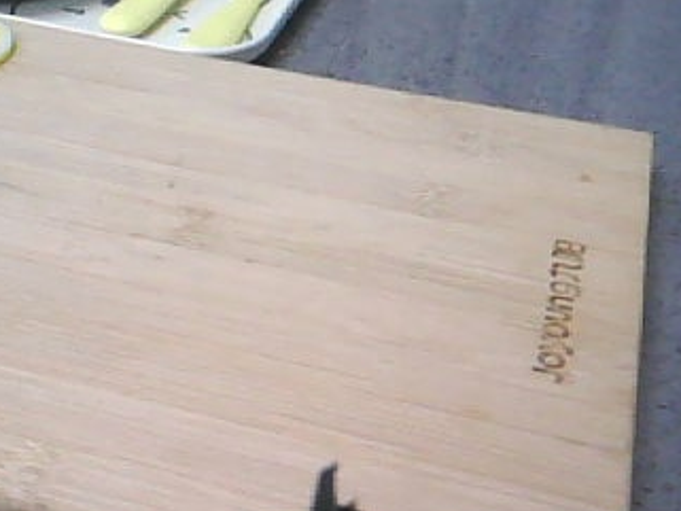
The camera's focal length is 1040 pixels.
1. What's the z-distance of the wooden cutting board at (253, 295) from the camera? Reply in plain English. If something is missing from the image, reply "none".
The range from the camera to the wooden cutting board at (253, 295) is 312 millimetres.
